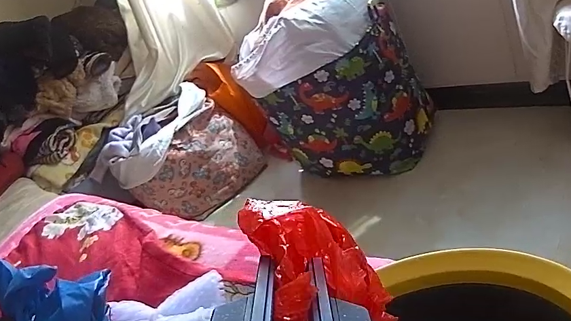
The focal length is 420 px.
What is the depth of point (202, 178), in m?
1.527
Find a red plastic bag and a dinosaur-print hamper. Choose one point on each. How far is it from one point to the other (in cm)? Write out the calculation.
Red plastic bag: pixel (287, 231), depth: about 12.7 cm
Dinosaur-print hamper: pixel (359, 115), depth: about 120.0 cm
Gap across the image: about 26.5 cm
Depth gap = 120.0 - 12.7 = 107.3 cm
Distance = sqrt(gap across the image^2 + depth gap^2) = sqrt(26.5^2 + 107.3^2) = 110.5 cm
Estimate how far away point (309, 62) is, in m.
1.127
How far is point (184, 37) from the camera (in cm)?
177.4
